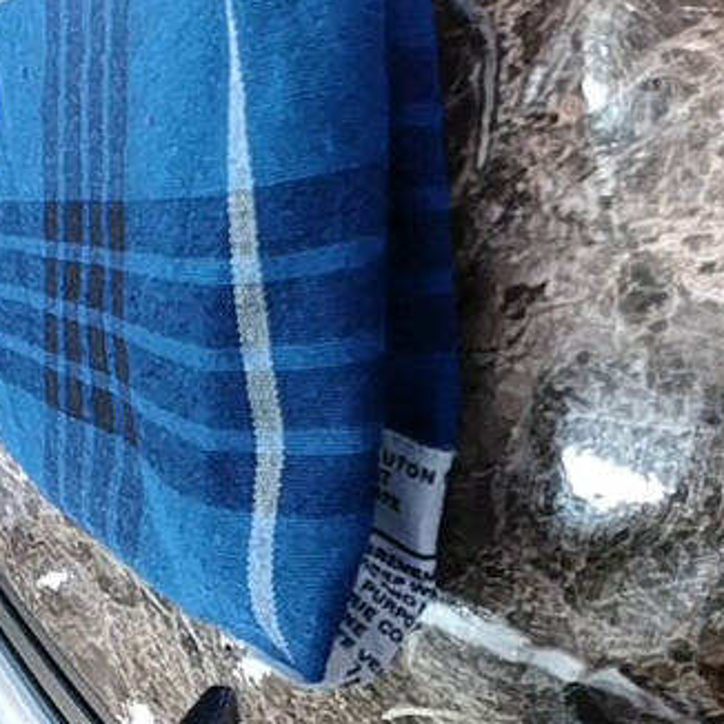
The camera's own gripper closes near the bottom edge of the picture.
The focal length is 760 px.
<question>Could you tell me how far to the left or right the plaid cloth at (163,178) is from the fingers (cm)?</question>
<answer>3.0 to the left</answer>
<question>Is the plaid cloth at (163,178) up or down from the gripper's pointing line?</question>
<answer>up</answer>
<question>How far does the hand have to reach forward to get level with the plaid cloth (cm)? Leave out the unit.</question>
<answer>3.0</answer>
